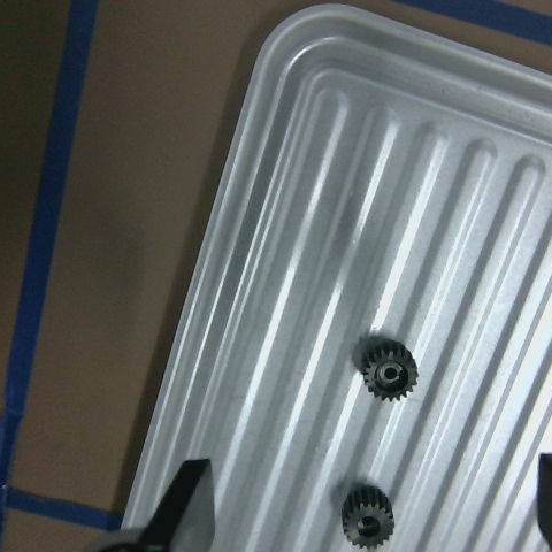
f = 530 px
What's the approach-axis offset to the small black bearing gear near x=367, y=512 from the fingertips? About 54 mm
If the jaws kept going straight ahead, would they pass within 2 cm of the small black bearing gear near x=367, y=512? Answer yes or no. No
